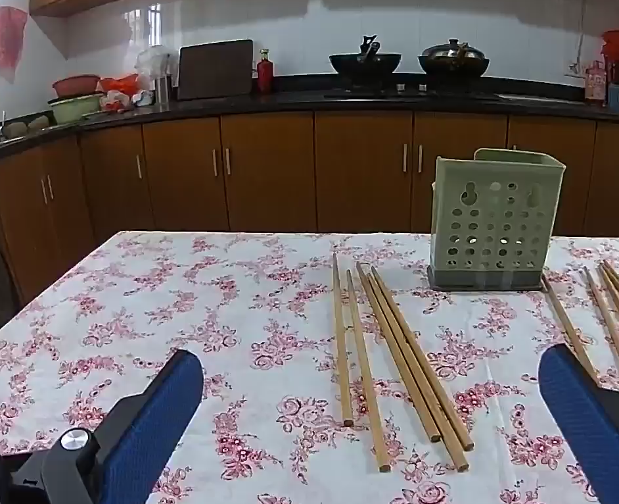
If I'm looking through this camera, how far away is the holder at [494, 229], in cm? Just the number.
38.3
I need to know which is nearer the camera, the floral tablecloth at [242, 320] or the spot at pixel [157, 31].
floral tablecloth at [242, 320]
What's the camera depth reading for the spot at pixel [328, 392], in cm? Just the number.
29.5
